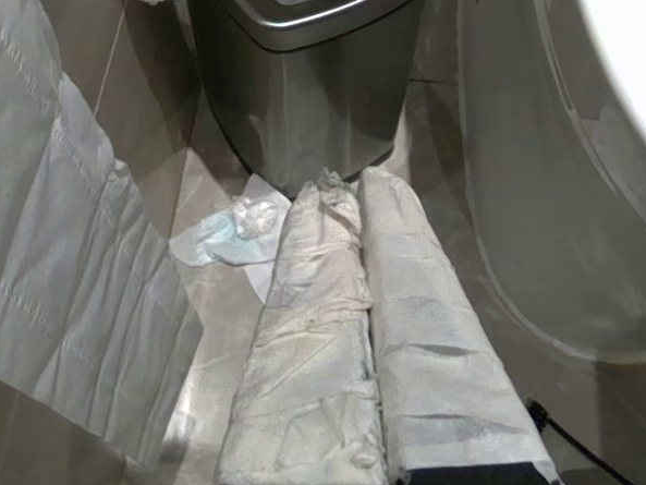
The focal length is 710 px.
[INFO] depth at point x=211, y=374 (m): 0.727
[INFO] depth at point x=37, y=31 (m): 0.197
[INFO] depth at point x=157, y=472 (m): 0.682
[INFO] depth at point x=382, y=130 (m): 0.728
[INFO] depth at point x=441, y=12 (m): 0.921
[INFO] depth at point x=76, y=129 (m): 0.237
